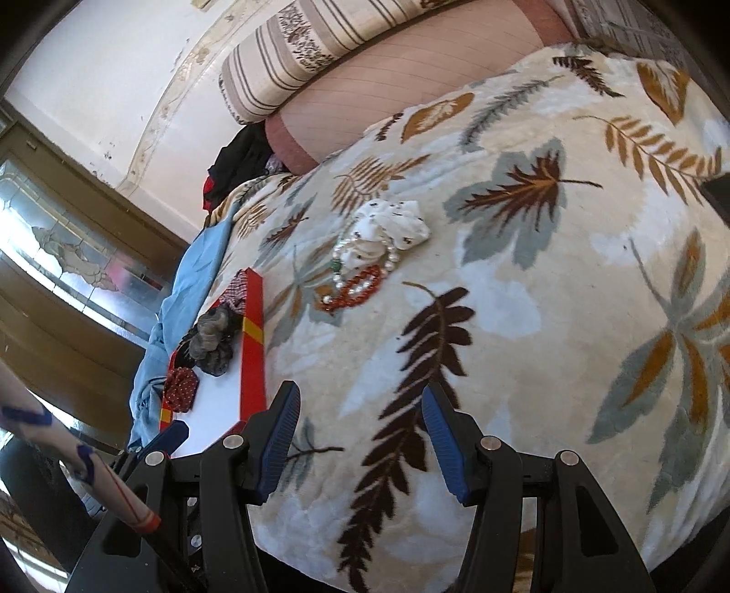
Prompt: Depth to point column 535, row 301, please. Report lengths in inches.
Response: It's about 5.9 in away.

Prompt: At what distance from the camera does point column 527, row 367 appear? Report lengths in inches.
Response: The camera is 5.3 in from point column 527, row 367.

Prompt: I'd like to know how much farther point column 131, row 367 is than point column 179, row 405 from where the camera is. Report lengths in inches.
Response: Approximately 21.5 in.

Prompt: What's the depth of point column 164, row 152 in this frame? Report lengths in inches.
Response: I'd say 32.7 in.

Prompt: How far into the scene is point column 345, row 337, counting from the camera? Report lengths in inches.
Response: The depth is 9.5 in.

Prompt: Guess how far point column 568, row 180 is from the lens. Report lengths in inches.
Response: I'd say 6.5 in.

